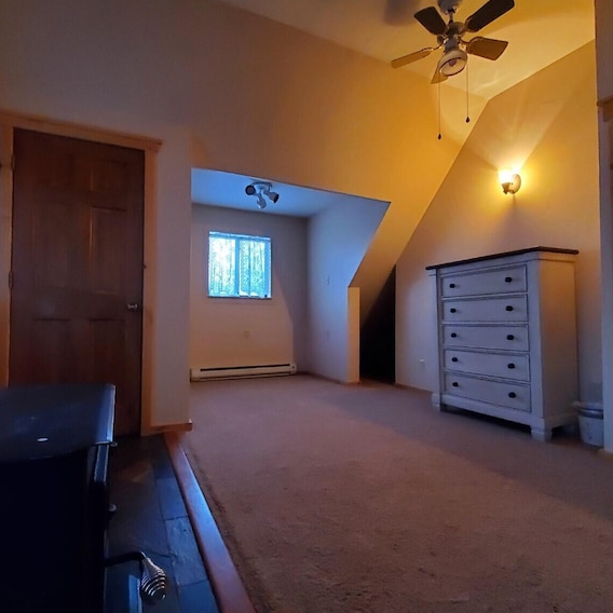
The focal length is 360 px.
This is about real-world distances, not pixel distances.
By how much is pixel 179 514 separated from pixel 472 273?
98.8 inches

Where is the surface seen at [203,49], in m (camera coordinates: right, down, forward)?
(-0.65, -1.61, 2.29)

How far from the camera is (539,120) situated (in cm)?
302

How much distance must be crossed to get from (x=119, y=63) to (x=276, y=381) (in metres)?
3.48

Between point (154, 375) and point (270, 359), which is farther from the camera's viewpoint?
point (270, 359)

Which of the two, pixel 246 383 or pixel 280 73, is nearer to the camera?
pixel 280 73

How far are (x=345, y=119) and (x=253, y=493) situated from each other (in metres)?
2.79

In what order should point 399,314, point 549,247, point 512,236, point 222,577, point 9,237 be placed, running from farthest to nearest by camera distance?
point 399,314 > point 512,236 > point 549,247 > point 9,237 > point 222,577

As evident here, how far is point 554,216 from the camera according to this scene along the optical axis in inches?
112

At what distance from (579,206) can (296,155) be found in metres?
2.15

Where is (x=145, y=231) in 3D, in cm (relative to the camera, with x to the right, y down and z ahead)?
(-109, -50, 242)

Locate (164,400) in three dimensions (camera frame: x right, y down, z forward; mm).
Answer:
(-969, 645, 2434)

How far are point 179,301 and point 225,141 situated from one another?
1.25 metres

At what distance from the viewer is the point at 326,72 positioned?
105 inches

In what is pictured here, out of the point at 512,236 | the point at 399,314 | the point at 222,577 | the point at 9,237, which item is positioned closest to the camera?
the point at 222,577

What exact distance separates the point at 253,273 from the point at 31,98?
321 centimetres

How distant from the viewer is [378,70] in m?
2.82

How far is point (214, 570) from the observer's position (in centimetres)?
109

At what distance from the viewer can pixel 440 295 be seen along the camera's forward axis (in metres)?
3.13

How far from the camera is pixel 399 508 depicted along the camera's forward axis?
1.47 metres

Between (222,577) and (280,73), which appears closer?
(222,577)

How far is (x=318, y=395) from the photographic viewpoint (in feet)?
12.3

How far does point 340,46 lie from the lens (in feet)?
8.57
